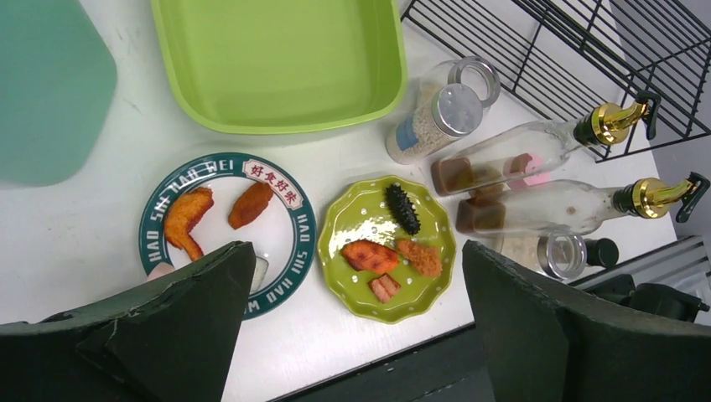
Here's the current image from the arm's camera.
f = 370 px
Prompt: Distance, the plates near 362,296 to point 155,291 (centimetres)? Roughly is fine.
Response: About 41 cm.

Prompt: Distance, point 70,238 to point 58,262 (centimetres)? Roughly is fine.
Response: About 3 cm.

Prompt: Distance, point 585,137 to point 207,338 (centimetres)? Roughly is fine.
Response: About 33 cm.

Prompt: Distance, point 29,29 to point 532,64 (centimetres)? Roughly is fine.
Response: About 65 cm.

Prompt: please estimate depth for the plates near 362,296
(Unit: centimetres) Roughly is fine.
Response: About 48 cm.

